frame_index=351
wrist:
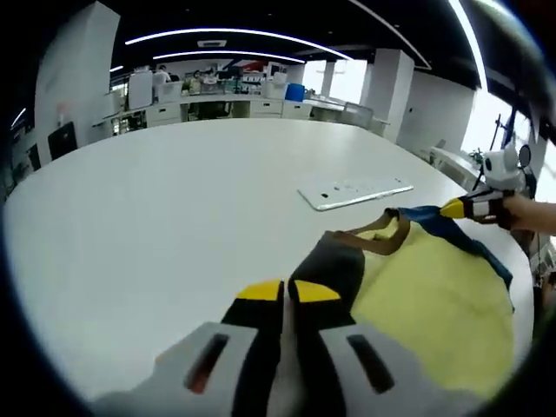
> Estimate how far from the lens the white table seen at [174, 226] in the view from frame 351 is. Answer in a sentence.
From where the picture was taken, the white table seen at [174, 226] in the view from frame 351 is about 176 millimeters away.
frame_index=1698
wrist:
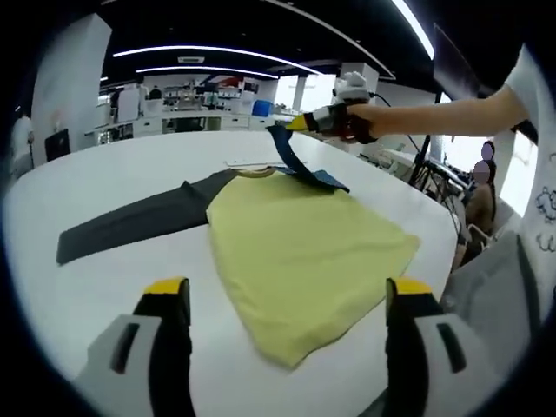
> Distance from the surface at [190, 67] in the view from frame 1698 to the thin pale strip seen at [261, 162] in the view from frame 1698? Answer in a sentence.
In the real scene, the thin pale strip seen at [261, 162] in the view from frame 1698 and the surface at [190, 67] in the view from frame 1698 are separated by 6665 millimeters, point to point.
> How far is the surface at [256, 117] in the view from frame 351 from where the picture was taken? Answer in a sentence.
The distance between the lens and the surface at [256, 117] in the view from frame 351 is 1934 millimeters.
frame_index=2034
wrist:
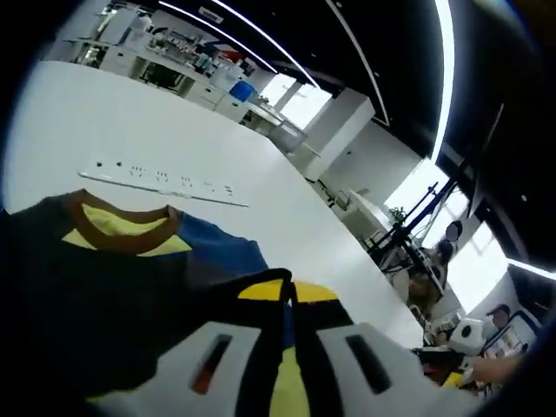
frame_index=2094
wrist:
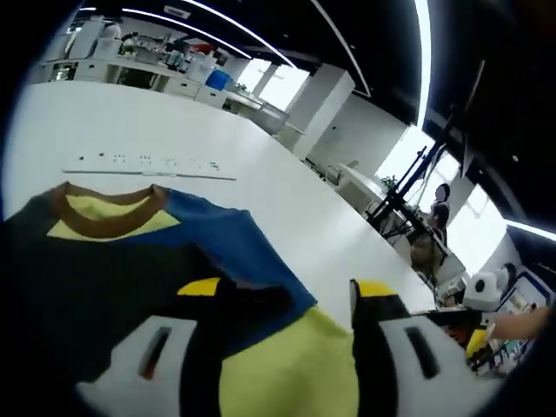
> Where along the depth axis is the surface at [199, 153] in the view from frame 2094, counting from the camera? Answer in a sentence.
The surface at [199, 153] in the view from frame 2094 appears at a camera distance of 318 millimeters.
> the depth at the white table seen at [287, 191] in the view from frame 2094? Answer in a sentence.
The white table seen at [287, 191] in the view from frame 2094 appears at a camera distance of 413 millimeters.
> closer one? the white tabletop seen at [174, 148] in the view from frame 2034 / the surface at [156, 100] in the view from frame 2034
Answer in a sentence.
Of the white tabletop seen at [174, 148] in the view from frame 2034 and the surface at [156, 100] in the view from frame 2034, the one in front from the camera's view is the white tabletop seen at [174, 148] in the view from frame 2034.
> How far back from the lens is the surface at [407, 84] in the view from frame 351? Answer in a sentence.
The distance between the lens and the surface at [407, 84] in the view from frame 351 is 3001 millimeters.
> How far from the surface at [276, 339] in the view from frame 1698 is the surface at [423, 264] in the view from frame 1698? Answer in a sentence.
The segment joining the surface at [423, 264] in the view from frame 1698 and the surface at [276, 339] in the view from frame 1698 has a length of 306 millimeters.
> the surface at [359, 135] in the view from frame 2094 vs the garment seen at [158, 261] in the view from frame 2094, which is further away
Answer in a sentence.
As for the surface at [359, 135] in the view from frame 2094 and the garment seen at [158, 261] in the view from frame 2094, the farther away is the surface at [359, 135] in the view from frame 2094.
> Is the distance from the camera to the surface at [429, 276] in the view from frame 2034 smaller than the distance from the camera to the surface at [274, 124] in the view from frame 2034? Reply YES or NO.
YES
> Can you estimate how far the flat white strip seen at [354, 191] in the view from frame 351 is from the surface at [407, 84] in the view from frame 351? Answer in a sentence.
The distance of the surface at [407, 84] in the view from frame 351 from the flat white strip seen at [354, 191] in the view from frame 351 is about 4833 millimeters.
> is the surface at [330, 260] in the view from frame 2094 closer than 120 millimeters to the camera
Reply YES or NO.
NO
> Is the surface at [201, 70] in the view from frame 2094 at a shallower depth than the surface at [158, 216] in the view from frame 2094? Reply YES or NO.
NO
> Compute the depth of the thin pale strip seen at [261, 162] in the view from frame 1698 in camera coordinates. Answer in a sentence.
The thin pale strip seen at [261, 162] in the view from frame 1698 has a depth from the camera of 585 millimeters.
